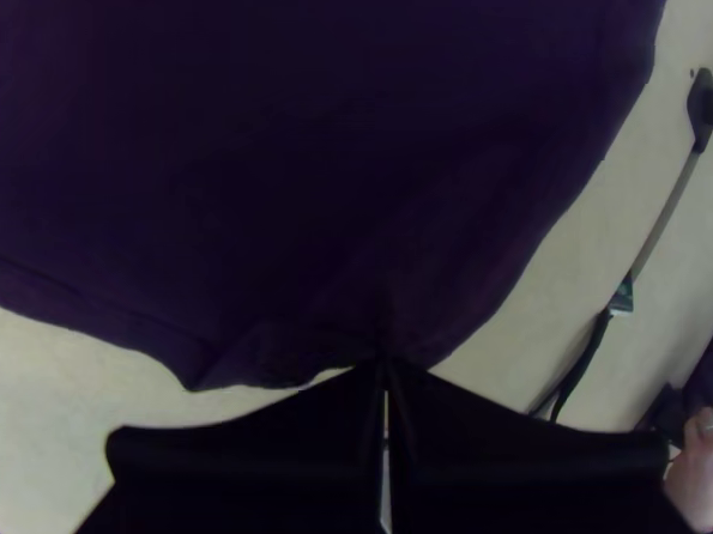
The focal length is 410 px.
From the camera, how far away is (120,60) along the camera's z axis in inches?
3.67

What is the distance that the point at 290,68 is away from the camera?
0.115 metres

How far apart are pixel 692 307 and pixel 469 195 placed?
1.121 feet

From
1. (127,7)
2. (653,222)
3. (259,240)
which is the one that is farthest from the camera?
(653,222)

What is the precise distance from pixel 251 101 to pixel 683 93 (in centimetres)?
26.3

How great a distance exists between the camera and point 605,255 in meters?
0.209

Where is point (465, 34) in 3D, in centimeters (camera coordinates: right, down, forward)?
(3.8, -8.3, 12.7)

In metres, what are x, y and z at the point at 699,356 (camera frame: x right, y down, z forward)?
(0.460, 0.124, 0.408)

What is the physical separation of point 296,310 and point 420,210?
0.187ft

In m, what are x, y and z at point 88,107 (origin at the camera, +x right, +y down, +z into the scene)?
(-0.078, -0.045, 0.094)

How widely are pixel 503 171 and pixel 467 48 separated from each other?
5.1 centimetres

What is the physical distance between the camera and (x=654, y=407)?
0.378 meters

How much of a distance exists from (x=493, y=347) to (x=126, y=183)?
176 mm

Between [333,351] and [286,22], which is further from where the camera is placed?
[333,351]

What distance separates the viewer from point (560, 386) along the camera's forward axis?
23.3 cm

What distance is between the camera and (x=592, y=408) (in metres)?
0.287

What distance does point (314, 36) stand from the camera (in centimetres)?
11.3

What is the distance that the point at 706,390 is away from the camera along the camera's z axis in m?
0.413

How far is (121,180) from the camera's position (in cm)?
10.6

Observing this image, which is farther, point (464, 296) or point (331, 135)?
point (464, 296)

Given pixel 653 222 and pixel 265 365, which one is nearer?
pixel 265 365

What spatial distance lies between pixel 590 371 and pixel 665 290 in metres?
0.100

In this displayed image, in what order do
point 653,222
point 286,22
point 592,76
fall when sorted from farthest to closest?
point 653,222 > point 592,76 > point 286,22
